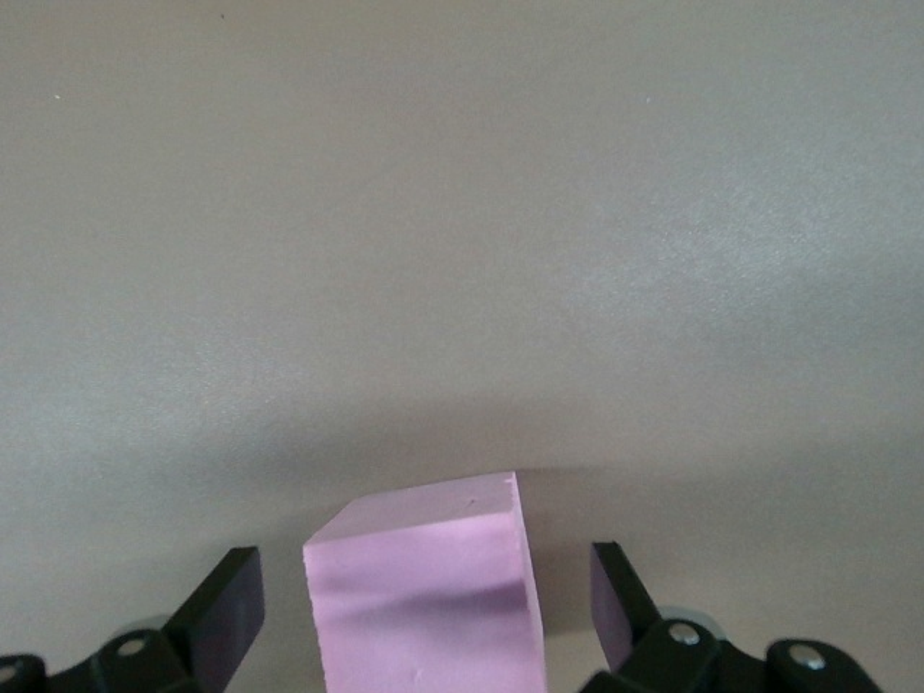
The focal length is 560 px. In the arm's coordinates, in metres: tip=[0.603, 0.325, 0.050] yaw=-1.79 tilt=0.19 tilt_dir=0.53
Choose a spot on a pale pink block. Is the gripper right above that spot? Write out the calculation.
Pale pink block: at (428, 592)
Going straight down, the gripper lands at: (428, 552)
Error right in the picture: about 0.003 m
Error up in the picture: about -0.005 m
Picture right, in the arm's axes = (cos(yaw), sin(yaw)) = (cos(-1.79), sin(-1.79)) = (-0.217, -0.976)
Picture up, in the arm's axes = (-sin(yaw), cos(yaw)) = (0.976, -0.217)
Move = error right * picture right + error up * picture up = 0.003 * (-0.217, -0.976) + (-0.005) * (0.976, -0.217) = (-0.006, -0.002) m
New position = tip + move = (0.603, 0.325) + (-0.006, -0.002) = (0.597, 0.323) m
Distance to move = sqrt((-0.006)^2 + (-0.002)^2) = 0.006 m
Lined up (within 0.02 m)? 0.006 < 0.02, so yes
